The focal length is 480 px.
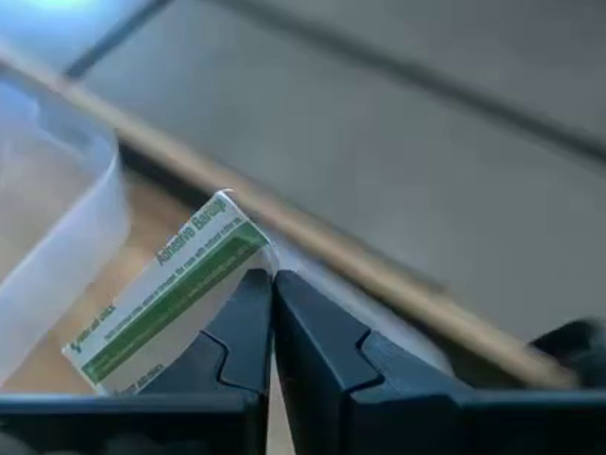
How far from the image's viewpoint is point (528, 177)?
1.495 m

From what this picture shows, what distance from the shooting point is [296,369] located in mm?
86

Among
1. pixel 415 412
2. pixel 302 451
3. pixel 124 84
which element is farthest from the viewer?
pixel 124 84

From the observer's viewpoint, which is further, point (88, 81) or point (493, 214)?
point (88, 81)

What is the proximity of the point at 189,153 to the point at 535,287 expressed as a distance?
1198 millimetres

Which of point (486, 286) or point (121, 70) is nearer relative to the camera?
point (486, 286)

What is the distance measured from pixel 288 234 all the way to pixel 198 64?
1478 millimetres

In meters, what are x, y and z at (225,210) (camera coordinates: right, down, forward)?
(-0.019, -0.004, 0.118)

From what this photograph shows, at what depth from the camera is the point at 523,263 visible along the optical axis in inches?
53.71

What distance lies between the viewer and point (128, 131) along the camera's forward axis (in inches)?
14.44

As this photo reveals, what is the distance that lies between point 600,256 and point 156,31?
5.185 feet

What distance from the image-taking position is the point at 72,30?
67.69 inches

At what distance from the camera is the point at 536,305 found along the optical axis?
4.311ft

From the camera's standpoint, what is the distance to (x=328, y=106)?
5.198ft

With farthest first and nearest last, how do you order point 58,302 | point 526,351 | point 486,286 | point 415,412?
point 486,286 → point 526,351 → point 58,302 → point 415,412

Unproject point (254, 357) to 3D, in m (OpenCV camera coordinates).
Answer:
(-0.007, 0.018, 0.067)

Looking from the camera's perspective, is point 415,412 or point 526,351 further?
point 526,351

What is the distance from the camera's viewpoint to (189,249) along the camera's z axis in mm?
119

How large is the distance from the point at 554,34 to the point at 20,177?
190.8 centimetres

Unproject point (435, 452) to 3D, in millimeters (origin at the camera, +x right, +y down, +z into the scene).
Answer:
(11, 20, 45)

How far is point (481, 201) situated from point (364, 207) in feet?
1.088

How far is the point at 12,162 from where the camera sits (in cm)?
36.3

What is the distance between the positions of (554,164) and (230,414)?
167.1 cm
